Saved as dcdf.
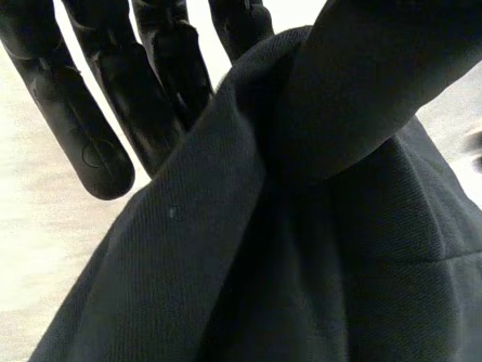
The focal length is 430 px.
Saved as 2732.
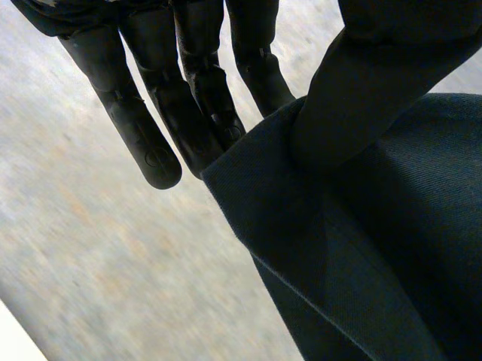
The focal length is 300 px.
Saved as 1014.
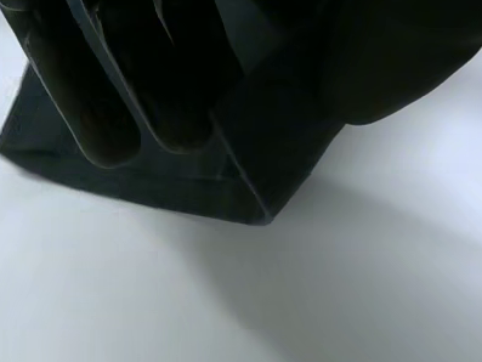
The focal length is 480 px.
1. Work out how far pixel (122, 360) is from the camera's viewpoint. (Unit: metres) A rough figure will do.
0.21
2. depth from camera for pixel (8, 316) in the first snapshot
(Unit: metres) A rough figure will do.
0.49
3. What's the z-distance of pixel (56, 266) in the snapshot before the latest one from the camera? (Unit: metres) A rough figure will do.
0.62
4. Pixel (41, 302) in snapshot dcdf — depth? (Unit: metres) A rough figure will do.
0.51
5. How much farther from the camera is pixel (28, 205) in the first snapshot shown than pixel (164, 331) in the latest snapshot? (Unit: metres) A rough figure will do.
0.33
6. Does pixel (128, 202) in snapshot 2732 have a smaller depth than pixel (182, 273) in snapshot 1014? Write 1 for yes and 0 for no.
0
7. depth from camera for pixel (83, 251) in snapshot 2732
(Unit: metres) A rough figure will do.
0.64
